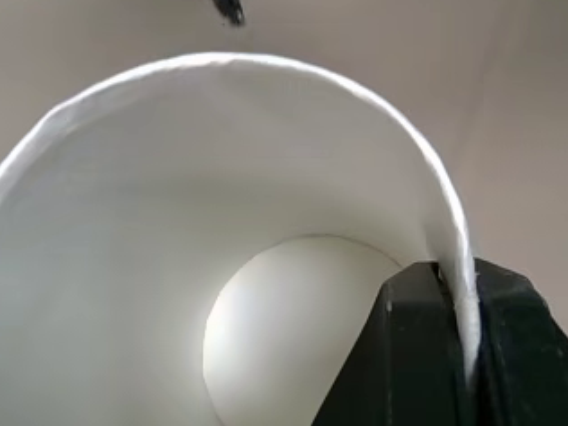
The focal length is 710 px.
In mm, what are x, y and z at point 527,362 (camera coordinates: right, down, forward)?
(23, 14, 65)

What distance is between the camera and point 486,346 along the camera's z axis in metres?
0.068

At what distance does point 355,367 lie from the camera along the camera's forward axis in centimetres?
6.8

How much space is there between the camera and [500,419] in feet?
0.198

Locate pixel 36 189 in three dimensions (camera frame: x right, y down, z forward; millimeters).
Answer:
(-28, -3, 86)

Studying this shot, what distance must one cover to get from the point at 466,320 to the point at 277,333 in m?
0.078

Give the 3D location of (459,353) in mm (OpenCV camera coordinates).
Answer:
(17, 14, 68)

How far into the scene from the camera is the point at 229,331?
0.146 m

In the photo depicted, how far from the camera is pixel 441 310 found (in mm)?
71

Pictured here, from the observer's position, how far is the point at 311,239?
14.4 cm

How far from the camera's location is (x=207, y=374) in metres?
0.146

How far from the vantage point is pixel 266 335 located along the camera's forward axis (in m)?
0.144

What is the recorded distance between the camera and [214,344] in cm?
14.7

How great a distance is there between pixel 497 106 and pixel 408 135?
268 millimetres
